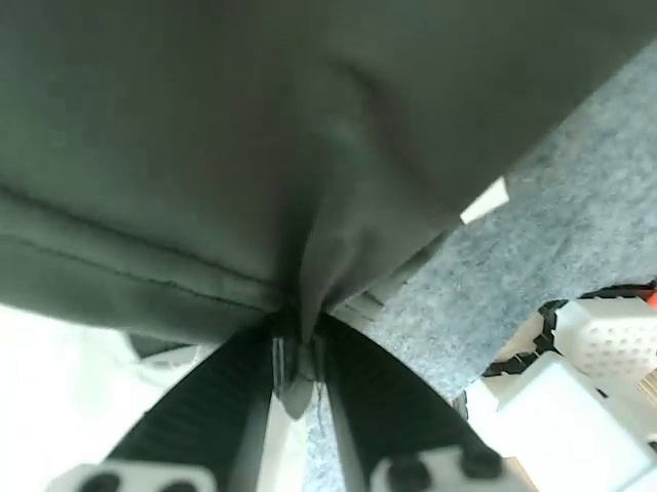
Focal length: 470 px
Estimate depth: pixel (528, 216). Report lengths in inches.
7.0 inches
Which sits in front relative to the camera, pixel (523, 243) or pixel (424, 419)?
pixel (424, 419)
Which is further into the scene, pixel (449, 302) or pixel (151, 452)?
pixel (449, 302)
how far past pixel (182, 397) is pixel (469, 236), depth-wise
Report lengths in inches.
3.1 inches
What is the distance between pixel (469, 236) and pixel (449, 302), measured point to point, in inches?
1.3 inches
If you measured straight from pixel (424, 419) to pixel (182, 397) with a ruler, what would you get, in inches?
1.9 inches
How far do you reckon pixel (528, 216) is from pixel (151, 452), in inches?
6.0 inches
